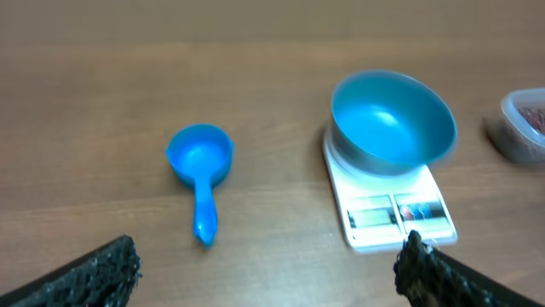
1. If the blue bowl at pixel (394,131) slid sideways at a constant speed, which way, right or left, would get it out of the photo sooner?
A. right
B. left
A.
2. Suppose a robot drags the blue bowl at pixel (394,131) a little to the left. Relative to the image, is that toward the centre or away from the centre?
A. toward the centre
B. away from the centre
A.
